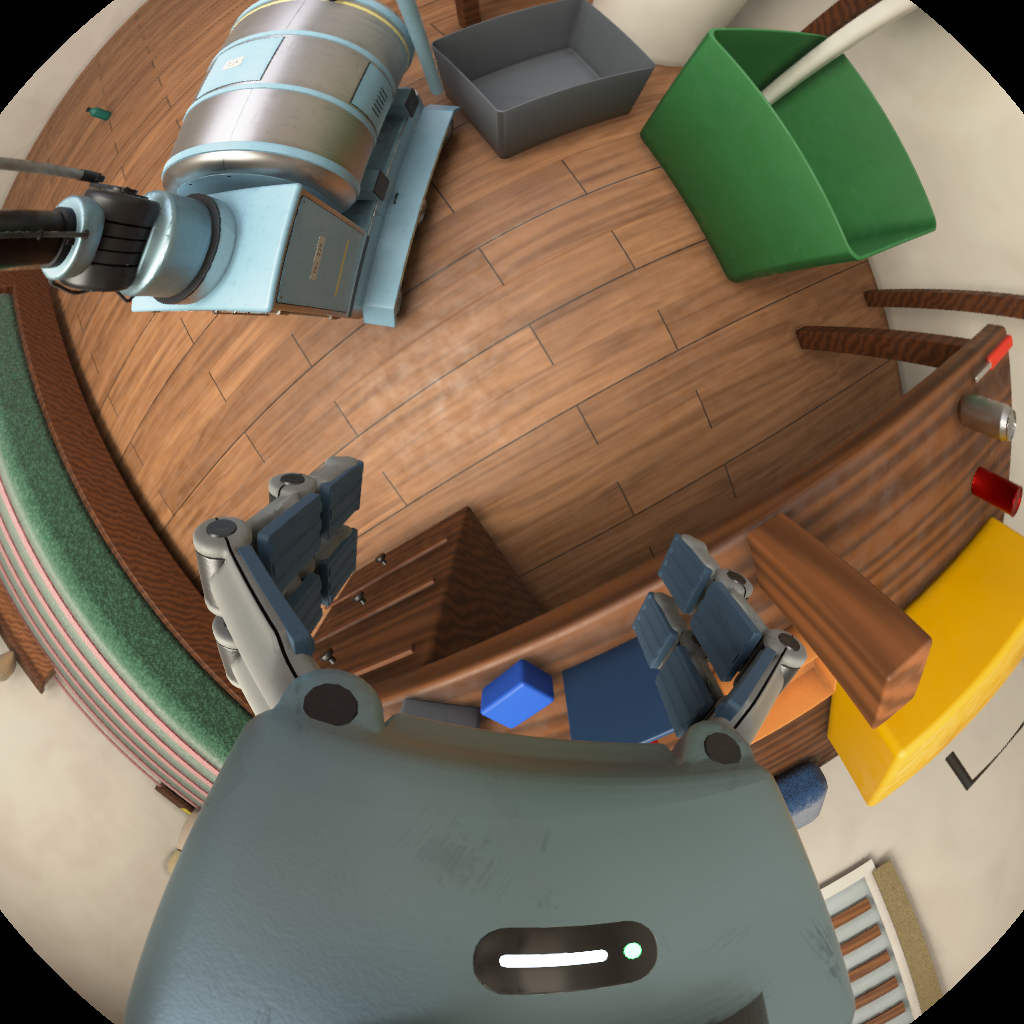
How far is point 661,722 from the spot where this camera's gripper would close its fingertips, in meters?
0.337

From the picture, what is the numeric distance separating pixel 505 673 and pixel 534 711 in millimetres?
66

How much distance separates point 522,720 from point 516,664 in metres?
0.084

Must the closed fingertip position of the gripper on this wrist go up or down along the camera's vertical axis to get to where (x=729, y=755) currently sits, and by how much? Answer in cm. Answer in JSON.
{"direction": "down", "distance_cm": 2.5}

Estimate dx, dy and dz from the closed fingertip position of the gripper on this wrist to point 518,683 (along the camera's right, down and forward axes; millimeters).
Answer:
(8, 200, 313)

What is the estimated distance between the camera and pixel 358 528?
4.233ft

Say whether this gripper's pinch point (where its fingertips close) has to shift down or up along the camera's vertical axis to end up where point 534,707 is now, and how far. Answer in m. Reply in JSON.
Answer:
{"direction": "down", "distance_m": 0.243}

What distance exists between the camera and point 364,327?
3.385 feet

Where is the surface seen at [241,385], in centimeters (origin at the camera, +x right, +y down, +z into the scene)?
(-93.8, -43.9, 108.2)

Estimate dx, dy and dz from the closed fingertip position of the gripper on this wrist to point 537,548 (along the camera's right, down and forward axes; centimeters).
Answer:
(8.6, 10.8, 116.9)

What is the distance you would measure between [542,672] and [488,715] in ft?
0.313

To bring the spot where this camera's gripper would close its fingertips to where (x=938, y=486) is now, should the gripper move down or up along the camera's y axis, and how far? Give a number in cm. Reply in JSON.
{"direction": "up", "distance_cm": 6.2}

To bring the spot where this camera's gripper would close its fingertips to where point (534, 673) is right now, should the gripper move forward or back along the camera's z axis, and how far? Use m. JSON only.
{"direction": "forward", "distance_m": 0.339}

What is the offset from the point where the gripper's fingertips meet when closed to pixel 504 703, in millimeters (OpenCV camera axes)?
(-10, 235, 322)

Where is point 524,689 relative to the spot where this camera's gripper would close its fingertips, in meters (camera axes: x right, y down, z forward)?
(0.016, 0.208, 0.311)

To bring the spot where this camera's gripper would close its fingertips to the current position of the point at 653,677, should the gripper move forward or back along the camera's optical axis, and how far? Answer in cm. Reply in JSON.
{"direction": "forward", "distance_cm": 26.7}

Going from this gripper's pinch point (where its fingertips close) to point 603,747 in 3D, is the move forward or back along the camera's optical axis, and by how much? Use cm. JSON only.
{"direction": "back", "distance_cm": 9.5}

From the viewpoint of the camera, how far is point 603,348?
3.485 ft

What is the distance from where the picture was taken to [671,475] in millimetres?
1214

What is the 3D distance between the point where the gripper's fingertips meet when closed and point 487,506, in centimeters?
111.3
